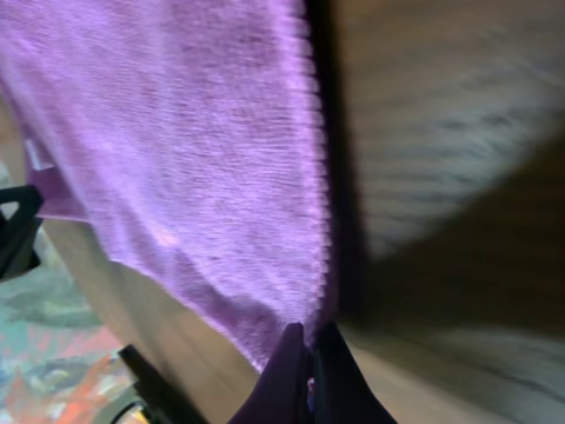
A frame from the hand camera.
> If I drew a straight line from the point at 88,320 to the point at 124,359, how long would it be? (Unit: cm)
70.3 cm
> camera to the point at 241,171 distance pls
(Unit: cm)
9.1 cm
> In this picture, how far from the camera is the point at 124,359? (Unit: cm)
55.2 cm
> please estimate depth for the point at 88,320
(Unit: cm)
115.5 cm
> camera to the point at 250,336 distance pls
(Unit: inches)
4.9 in
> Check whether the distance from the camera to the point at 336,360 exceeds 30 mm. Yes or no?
yes
